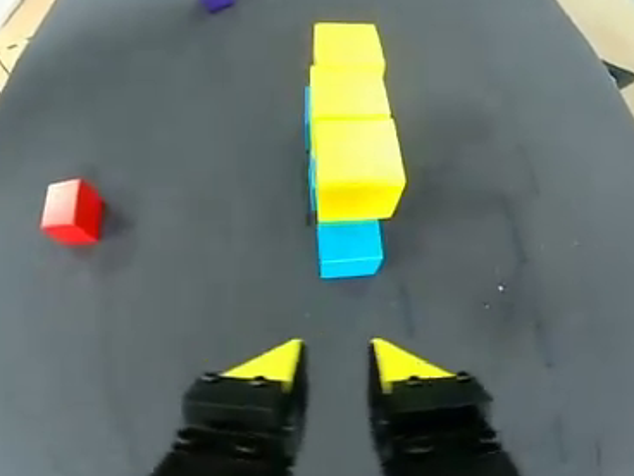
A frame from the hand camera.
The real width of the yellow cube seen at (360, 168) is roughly 3.0 centimetres.
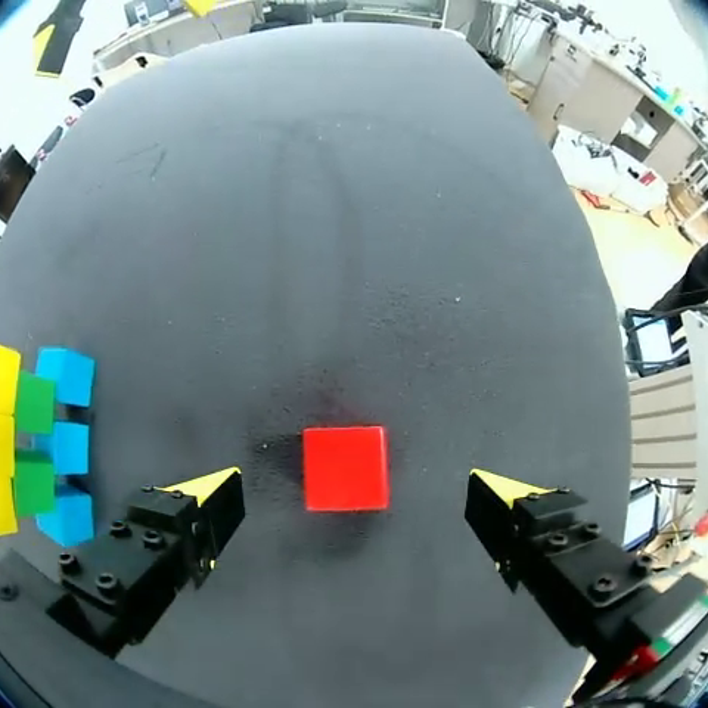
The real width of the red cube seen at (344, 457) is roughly 3.0 centimetres.
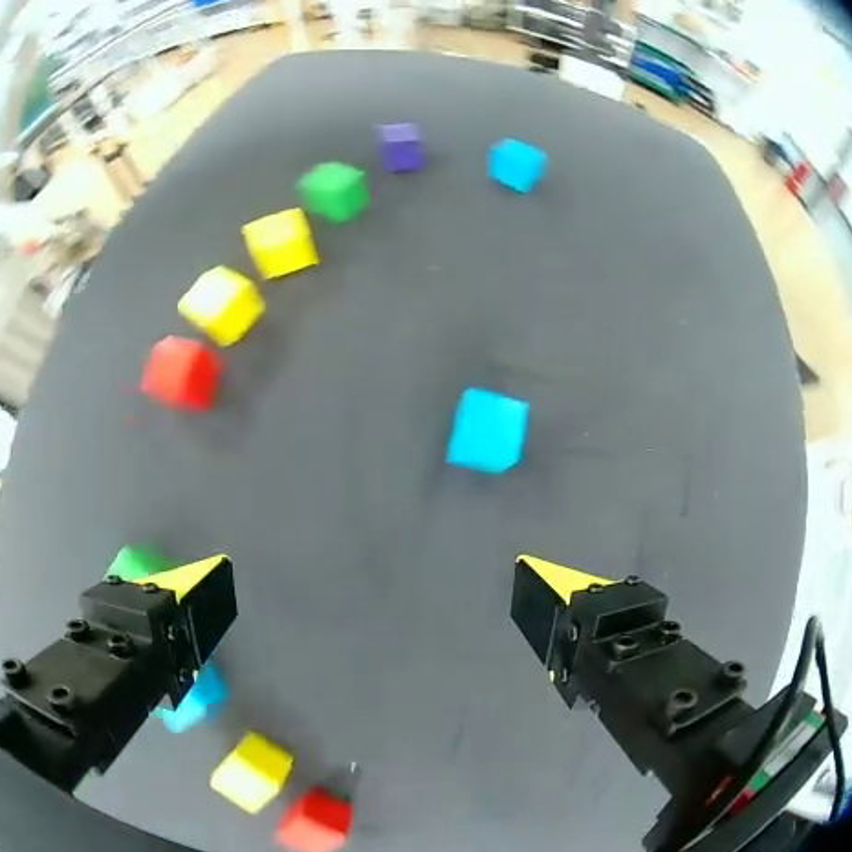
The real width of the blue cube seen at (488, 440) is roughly 3.4 centimetres.
